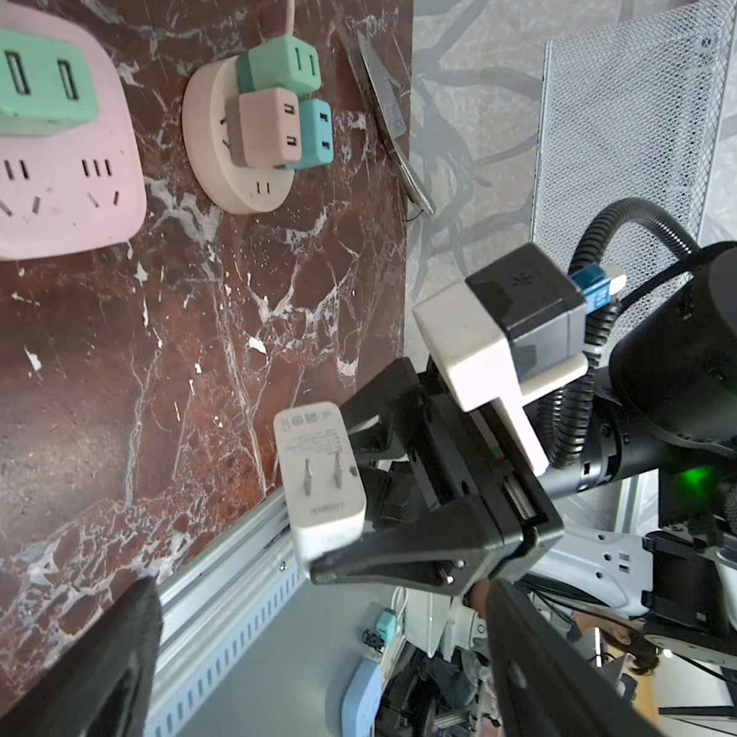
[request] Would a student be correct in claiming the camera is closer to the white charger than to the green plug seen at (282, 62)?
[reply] yes
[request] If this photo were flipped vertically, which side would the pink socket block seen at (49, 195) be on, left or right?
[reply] left
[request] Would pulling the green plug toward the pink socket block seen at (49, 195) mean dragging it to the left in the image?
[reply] yes
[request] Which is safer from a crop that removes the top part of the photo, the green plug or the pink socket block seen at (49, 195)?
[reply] the pink socket block
